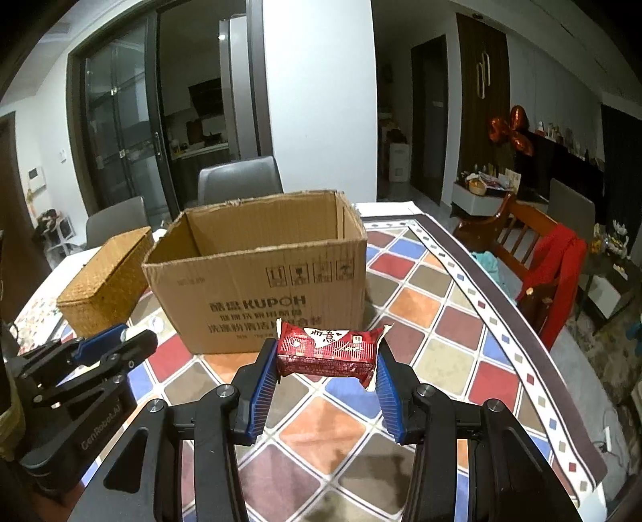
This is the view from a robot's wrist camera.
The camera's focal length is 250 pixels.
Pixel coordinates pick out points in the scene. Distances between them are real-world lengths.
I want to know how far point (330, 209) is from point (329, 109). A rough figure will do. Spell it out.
one thousand one hundred sixteen millimetres
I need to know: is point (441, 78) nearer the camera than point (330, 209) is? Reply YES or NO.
NO
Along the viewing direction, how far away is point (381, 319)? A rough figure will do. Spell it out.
three hundred thirty-six millimetres
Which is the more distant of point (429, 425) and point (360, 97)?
point (360, 97)
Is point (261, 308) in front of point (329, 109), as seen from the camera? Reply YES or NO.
YES
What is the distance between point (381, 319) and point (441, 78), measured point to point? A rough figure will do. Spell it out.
two thousand nine hundred eighty millimetres
